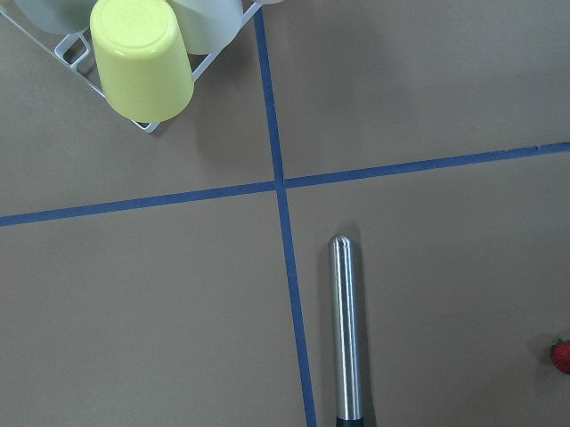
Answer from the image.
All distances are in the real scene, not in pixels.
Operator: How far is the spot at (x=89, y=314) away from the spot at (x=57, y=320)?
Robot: 3.4 cm
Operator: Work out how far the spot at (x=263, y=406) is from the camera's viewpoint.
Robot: 41.4 cm
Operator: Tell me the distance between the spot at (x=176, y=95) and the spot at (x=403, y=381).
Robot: 34.1 cm
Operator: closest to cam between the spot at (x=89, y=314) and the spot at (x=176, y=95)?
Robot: the spot at (x=176, y=95)
